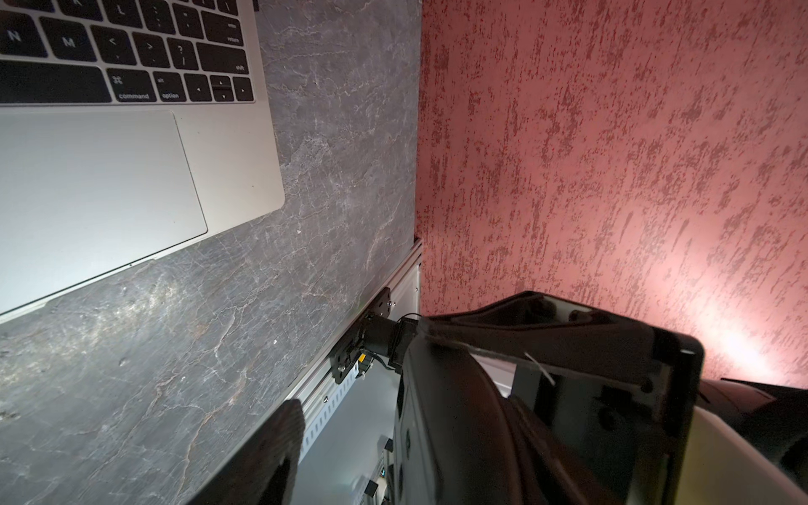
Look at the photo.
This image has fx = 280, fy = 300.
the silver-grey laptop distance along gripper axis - 5 inches
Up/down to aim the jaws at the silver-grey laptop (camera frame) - up
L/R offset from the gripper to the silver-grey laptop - left 7 inches
